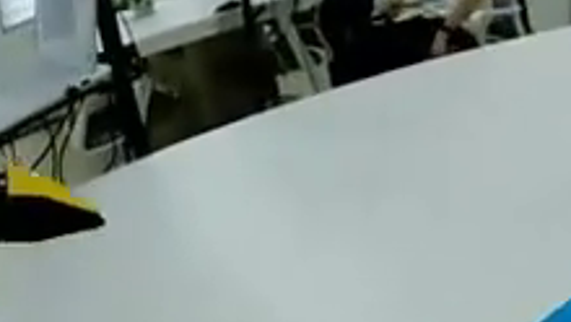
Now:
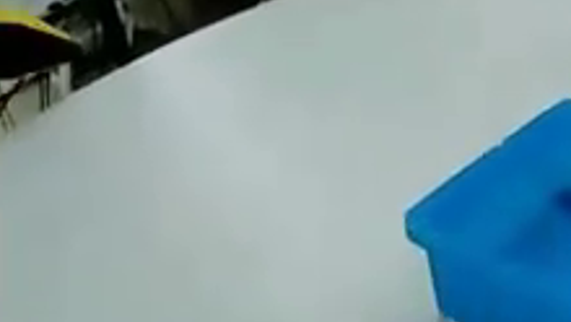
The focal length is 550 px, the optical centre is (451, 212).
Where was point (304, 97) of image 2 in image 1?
[319, 235]
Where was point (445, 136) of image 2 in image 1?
[456, 300]
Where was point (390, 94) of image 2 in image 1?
[404, 243]
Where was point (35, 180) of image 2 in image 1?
[47, 281]
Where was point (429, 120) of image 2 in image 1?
[441, 279]
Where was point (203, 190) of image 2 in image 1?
out of view
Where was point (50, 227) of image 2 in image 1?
out of view
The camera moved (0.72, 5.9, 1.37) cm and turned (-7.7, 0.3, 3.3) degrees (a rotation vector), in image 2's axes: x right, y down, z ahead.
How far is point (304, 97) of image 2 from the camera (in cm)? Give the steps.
Same point in image 1: (319, 235)
Lens distortion: too large to triangulate
Depth ≈ 43.2 cm
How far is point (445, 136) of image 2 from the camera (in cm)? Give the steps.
Same point in image 1: (456, 300)
Lens distortion: small
Corrected for the turn = (456, 300) rotated by (7.7, -0.3, -3.3) degrees = (456, 225)
Shift in y = 225 − 136 = 89 px
Pixels from centre = 225 − 212 = 13 px
Depth = (focal length × move down − pixels from centre × move ahead) ÷ shift = (550 × 5.9 − 13 × 1.37) ÷ 89 = (3245 − 17.81) ÷ 89 = 3227.19 ÷ 89 = 36.3 cm
